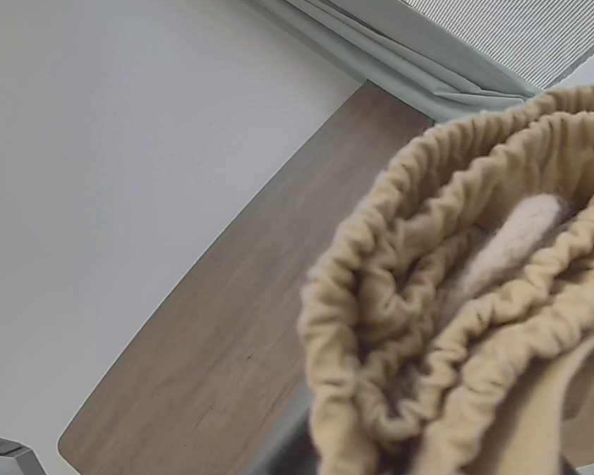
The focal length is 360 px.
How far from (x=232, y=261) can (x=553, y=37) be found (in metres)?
1.102

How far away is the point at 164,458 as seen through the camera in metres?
0.856

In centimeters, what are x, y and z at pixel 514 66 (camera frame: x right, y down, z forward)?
(65.3, -52.0, 90.5)

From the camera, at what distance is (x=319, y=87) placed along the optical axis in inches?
49.04

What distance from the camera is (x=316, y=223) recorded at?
41.58 inches

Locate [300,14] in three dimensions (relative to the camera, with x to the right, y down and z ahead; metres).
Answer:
(-0.023, -0.749, 1.122)

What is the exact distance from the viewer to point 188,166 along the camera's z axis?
110.8cm

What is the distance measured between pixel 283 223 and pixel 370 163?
33.5cm

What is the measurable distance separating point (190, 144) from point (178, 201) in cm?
18.6

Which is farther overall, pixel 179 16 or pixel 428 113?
pixel 179 16

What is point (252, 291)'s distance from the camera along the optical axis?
991mm

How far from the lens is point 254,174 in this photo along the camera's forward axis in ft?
3.678

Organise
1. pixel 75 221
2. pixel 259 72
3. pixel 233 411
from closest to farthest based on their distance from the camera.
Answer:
pixel 233 411 < pixel 75 221 < pixel 259 72

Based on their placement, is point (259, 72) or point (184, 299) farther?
point (259, 72)

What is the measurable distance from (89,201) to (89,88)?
402 millimetres

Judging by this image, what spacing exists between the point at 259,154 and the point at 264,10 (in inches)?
24.79

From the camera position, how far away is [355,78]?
4.093 feet

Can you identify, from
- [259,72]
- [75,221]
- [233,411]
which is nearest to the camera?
[233,411]

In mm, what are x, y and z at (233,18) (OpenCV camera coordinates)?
(-288, -815, 1283)

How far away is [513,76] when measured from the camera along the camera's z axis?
892 mm

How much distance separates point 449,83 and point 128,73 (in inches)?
42.24

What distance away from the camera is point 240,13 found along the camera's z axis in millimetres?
1293

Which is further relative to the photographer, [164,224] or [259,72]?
[259,72]
